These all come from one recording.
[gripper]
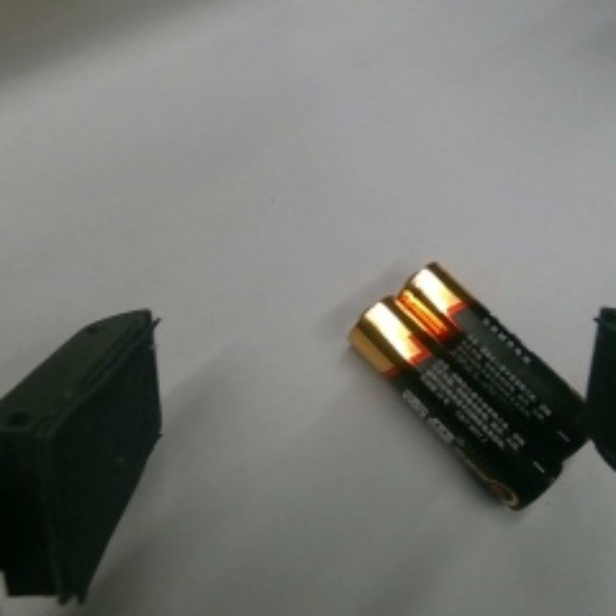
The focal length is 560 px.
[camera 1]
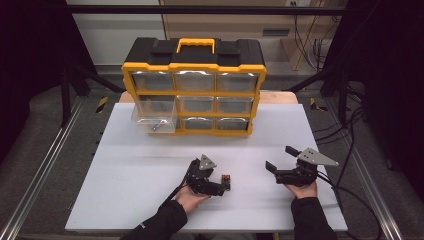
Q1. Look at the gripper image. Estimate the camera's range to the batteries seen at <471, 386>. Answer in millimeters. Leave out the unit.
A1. 117

